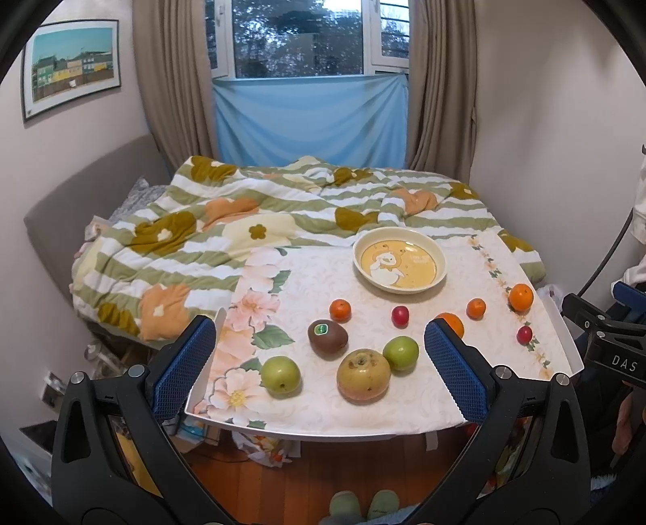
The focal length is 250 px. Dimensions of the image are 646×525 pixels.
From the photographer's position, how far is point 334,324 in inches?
14.23

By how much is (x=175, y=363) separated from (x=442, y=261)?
0.508 meters

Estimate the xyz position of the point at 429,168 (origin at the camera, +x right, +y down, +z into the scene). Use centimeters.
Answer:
(73.0, -53.0, 152.0)

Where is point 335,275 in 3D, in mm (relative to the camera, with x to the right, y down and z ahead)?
(28, 57, 497)

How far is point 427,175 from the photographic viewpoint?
1367mm

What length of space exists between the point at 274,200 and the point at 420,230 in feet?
2.083

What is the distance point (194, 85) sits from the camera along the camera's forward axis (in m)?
1.126

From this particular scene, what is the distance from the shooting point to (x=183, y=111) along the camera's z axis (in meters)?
1.218

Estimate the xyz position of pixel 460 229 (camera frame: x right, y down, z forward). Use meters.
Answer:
(0.576, -0.070, 0.916)

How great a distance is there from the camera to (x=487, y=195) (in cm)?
122.0

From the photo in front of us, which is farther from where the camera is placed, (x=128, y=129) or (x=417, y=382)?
(x=128, y=129)

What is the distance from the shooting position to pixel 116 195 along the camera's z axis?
39.18 inches

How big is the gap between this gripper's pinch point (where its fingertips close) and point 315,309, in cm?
31.0

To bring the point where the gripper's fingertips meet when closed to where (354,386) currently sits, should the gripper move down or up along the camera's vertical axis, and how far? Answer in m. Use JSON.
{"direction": "down", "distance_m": 0.137}

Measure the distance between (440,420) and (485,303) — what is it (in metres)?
0.227

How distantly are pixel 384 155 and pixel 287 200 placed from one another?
3.040 ft

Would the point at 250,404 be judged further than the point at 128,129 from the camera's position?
No

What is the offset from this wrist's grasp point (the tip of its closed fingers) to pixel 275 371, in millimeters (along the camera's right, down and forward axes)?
(-59, 127, 161)

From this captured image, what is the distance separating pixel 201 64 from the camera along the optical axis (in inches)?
41.18

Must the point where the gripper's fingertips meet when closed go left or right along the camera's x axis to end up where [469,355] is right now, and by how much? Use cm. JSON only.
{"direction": "right", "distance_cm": 5.5}

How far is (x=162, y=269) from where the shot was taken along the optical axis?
782 millimetres

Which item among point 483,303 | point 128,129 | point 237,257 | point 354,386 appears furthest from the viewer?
point 128,129

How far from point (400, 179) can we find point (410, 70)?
70.6 centimetres

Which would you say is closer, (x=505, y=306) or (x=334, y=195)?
(x=505, y=306)

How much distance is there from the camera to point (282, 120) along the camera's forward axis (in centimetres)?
149.9

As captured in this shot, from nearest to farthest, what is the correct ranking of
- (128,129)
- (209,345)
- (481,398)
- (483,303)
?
(481,398) → (209,345) → (483,303) → (128,129)

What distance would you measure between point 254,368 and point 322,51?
168.3 centimetres
